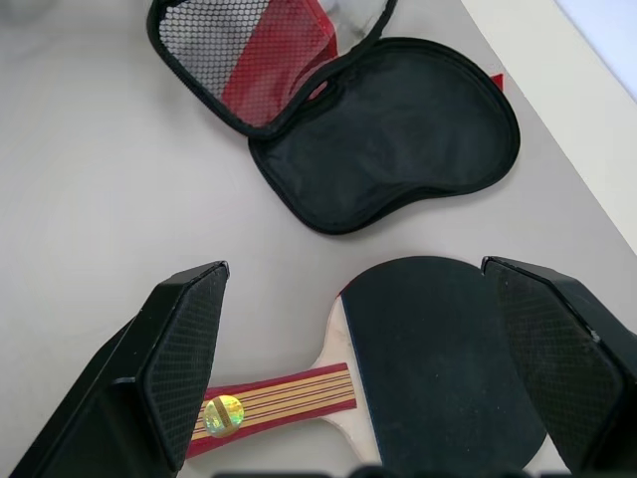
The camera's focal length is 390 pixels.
point (406,188) distance from viewpoint ... 305 mm.
point (463,78) observed depth ... 365 mm.
further back: point (594,352) or point (369,452) ... Point (369,452).
point (62,374) camera range ... 207 mm.
farthest of point (154,431) and point (554,150) ... Point (554,150).
